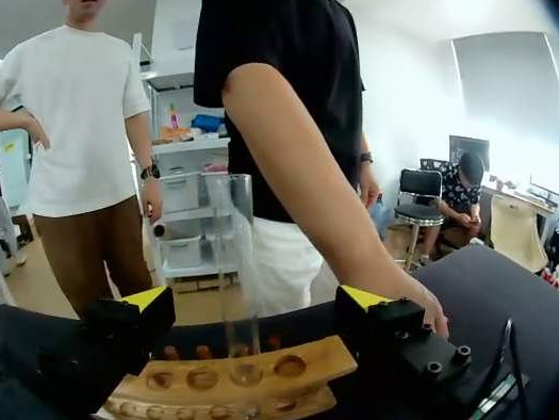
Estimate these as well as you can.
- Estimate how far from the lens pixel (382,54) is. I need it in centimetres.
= 174.2
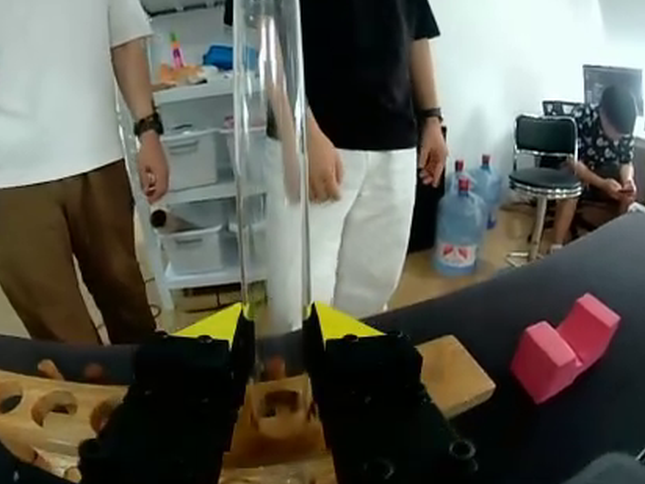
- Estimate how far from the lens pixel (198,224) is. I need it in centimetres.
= 141.3
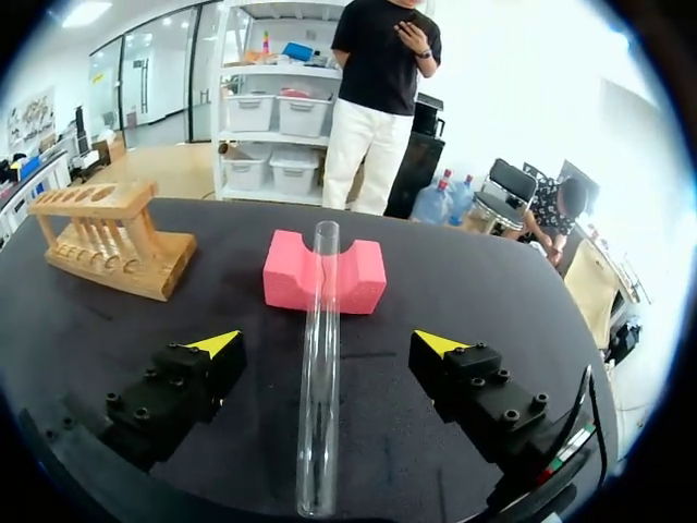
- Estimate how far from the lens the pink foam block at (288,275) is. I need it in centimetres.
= 14.3
